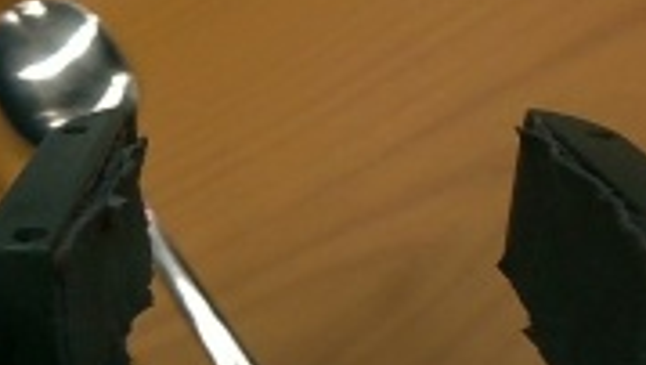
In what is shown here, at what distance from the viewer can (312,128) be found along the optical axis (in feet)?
0.68

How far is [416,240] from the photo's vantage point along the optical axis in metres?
0.19

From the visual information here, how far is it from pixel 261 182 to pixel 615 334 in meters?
0.12

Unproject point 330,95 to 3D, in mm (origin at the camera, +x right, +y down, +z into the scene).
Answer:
(1, -24, 213)

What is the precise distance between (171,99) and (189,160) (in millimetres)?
22

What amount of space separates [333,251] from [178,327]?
4.0 cm

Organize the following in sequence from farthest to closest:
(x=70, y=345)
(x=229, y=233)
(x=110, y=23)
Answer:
(x=110, y=23)
(x=229, y=233)
(x=70, y=345)

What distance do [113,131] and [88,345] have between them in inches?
1.14

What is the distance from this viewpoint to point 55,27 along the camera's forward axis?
0.654 ft

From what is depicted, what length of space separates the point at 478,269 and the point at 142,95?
0.10m

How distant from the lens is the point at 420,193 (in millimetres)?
194

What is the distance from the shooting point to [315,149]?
203mm

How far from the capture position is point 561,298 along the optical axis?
3.74 inches

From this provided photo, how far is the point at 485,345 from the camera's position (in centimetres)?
17.1

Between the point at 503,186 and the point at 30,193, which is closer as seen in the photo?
the point at 30,193

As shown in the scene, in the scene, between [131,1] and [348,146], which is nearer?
[348,146]

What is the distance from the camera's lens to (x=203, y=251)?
0.19 m

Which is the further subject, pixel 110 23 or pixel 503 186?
pixel 110 23

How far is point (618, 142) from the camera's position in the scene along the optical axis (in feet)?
0.32

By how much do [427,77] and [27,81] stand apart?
0.10 meters

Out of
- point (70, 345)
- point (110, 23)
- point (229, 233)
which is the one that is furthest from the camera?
point (110, 23)

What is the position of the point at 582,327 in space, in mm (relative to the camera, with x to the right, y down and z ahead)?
(28, 16, 90)

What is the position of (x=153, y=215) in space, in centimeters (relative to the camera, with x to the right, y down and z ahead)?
(-4.3, 0.8, 19.3)
